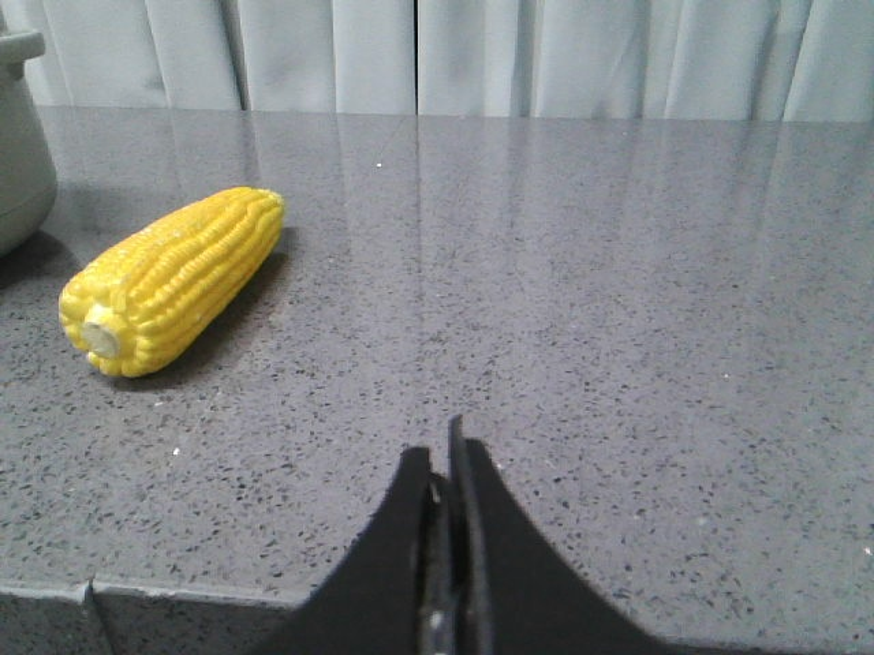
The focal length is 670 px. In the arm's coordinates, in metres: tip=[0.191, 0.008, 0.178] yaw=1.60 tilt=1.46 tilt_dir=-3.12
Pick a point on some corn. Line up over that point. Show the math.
Corn: at (134, 307)
Going straight down, the gripper lands: below the picture
Gap right in the picture ≈ -0.121 m
Gap up in the picture ≈ 0.146 m
Picture right, in the arm's axes = (cos(yaw), sin(yaw)) = (cos(1.60), sin(1.60)) = (-0.029, 1.000)
Picture up, in the arm's axes = (-sin(yaw), cos(yaw)) = (-1.000, -0.029)
Move = gap right * picture right + gap up * picture up = -0.121 * (-0.029, 1.000) + 0.146 * (-1.000, -0.029) = (-0.142, -0.125) m
New position = tip + move = (0.191, 0.008) + (-0.142, -0.125) = (0.049, -0.117) m
Distance to move = sqrt((-0.142)^2 + (-0.125)^2) = 0.189 m
Lined up before moving (within 0.02 m)? 0.189 >= 0.02, so no
